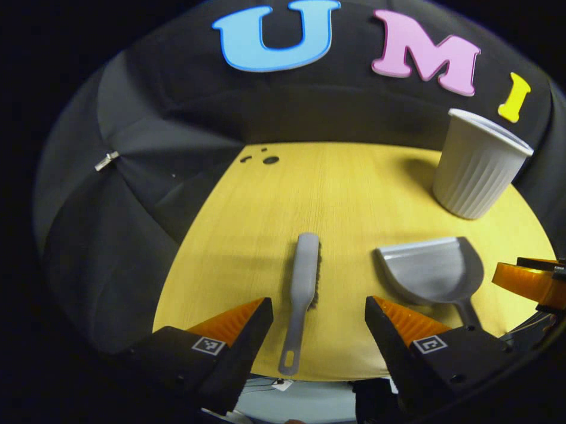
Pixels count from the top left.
checking depth order, the spot at 231,205 or the spot at 410,239 nearer the camera? Tell me briefly.
I'd say the spot at 410,239.
checking depth order, the desk seen at 348,188 or the spot at 207,267 nearer the camera? Tell me briefly.
I'd say the spot at 207,267.
checking depth order, the spot at 223,289 or the spot at 250,82 nearer the camera? Tell me briefly.
I'd say the spot at 223,289.
checking depth order, the spot at 434,134 or the spot at 372,239 nearer the camera? Tell me briefly.
I'd say the spot at 372,239.
What distance separates the spot at 372,239 from the desk seen at 348,188 in centimetres? Tell me briefly.
roughly 16.7 cm
Tell me how far it is between the spot at 434,134 and the spot at 223,289. (in centimetres) Tell me briefly.
Best guess: 73.5 cm.
